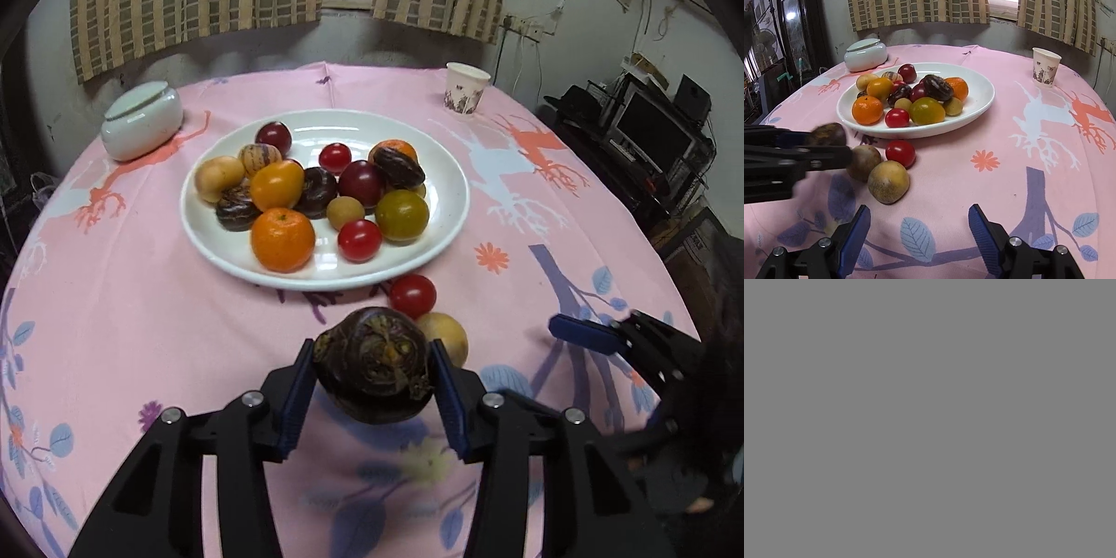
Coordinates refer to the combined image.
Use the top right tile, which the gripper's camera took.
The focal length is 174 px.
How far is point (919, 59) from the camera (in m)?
0.427
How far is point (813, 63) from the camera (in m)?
1.087
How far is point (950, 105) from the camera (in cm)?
21.8
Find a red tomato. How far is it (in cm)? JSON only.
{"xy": [900, 153], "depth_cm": 17.8}
